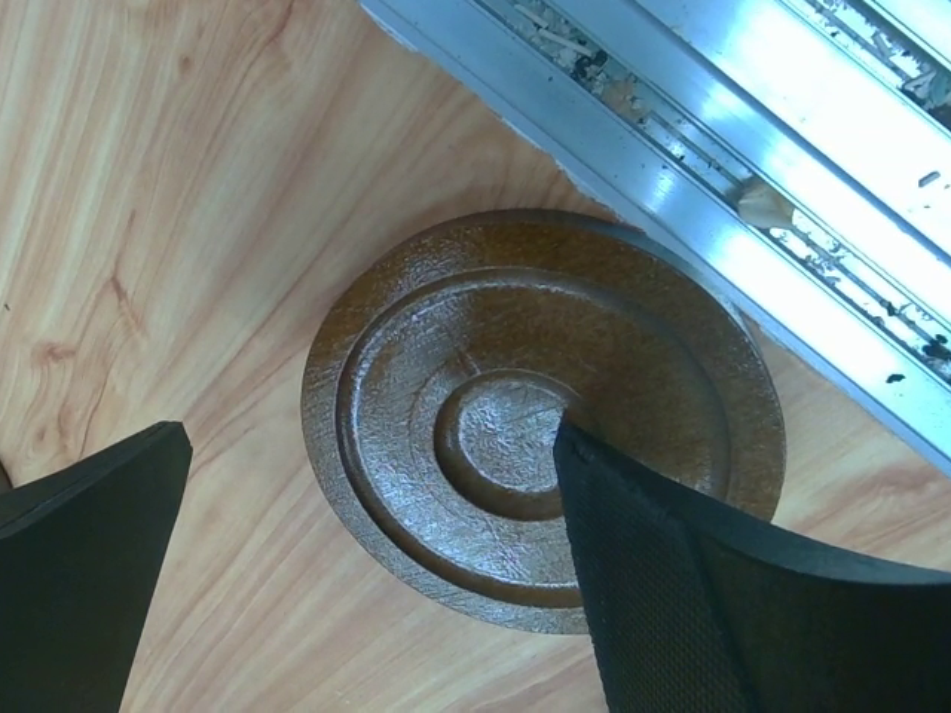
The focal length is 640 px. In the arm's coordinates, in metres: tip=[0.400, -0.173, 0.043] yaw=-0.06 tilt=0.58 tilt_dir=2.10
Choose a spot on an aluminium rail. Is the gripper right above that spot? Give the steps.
Aluminium rail: pixel (806, 178)
Going straight down, the gripper lands at: (378, 420)
Error right in the image ≈ 0.083 m
Error up in the image ≈ 0.060 m
Image right, in the arm's axes = (cos(yaw), sin(yaw)) = (cos(-0.06), sin(-0.06)) = (0.998, -0.060)
Image up, in the arm's axes = (-sin(yaw), cos(yaw)) = (0.060, 0.998)
Move = error right × image right + error up × image up = 0.083 × (0.998, -0.060) + 0.060 × (0.060, 0.998) = (0.086, 0.055) m
Target = tip + move = (0.400, -0.173) + (0.086, 0.055) = (0.486, -0.118) m
Length of the move = √(0.086² + 0.055²) = 0.102 m
Lined up (within 0.02 m)? 0.102 ≥ 0.02, so no
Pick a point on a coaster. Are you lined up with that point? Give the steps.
Coaster: pixel (464, 401)
Going straight down, the gripper lands at: (378, 420)
Error right in the image ≈ 0.021 m
Error up in the image ≈ 0.008 m
Image right, in the arm's axes = (cos(yaw), sin(yaw)) = (cos(-0.06), sin(-0.06)) = (0.998, -0.060)
Image up, in the arm's axes = (-sin(yaw), cos(yaw)) = (0.060, 0.998)
Move = error right × image right + error up × image up = 0.021 × (0.998, -0.060) + 0.008 × (0.060, 0.998) = (0.021, 0.007) m
Target = tip + move = (0.400, -0.173) + (0.021, 0.007) = (0.421, -0.166) m
Length of the move = √(0.021² + 0.007²) = 0.022 m
Lined up (within 0.02 m)? 0.022 ≥ 0.02, so no
